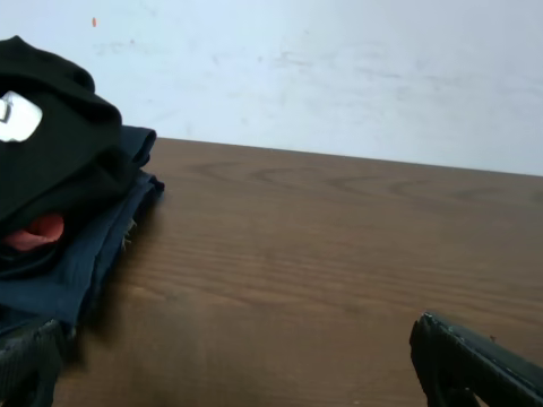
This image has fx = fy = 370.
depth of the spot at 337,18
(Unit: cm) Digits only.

52.5

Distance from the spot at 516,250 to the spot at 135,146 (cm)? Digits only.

45.5

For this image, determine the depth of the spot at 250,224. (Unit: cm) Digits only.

42.3

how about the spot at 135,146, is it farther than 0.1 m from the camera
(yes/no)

yes

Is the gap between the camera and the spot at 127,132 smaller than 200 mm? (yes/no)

no

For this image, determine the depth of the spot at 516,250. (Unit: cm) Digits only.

46.7

